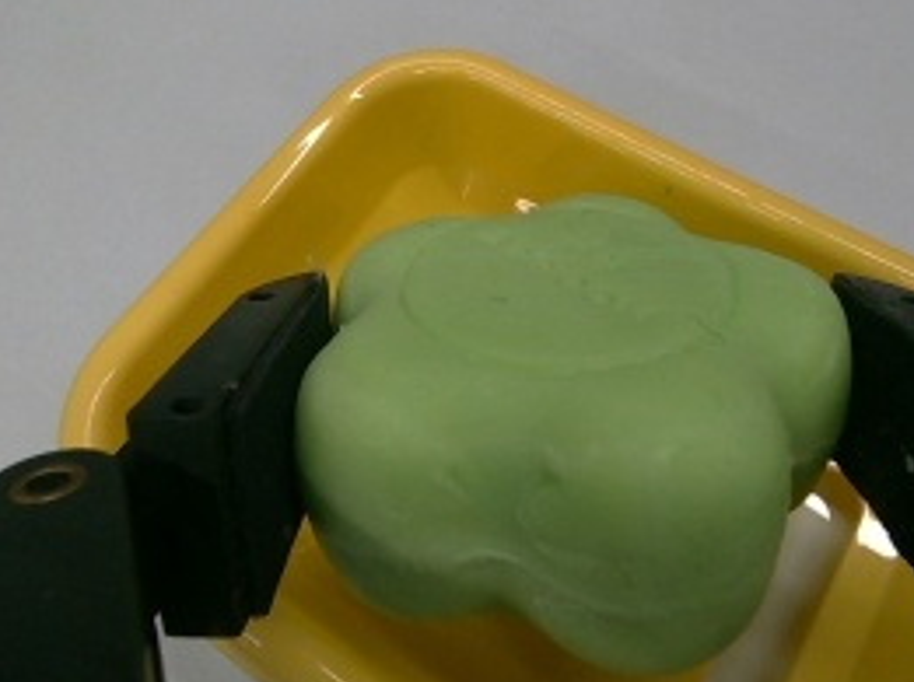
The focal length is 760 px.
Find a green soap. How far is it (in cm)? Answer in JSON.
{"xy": [565, 417], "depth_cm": 6.6}
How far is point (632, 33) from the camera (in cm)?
17.6
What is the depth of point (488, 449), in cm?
6.7
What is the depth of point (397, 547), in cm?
7.0
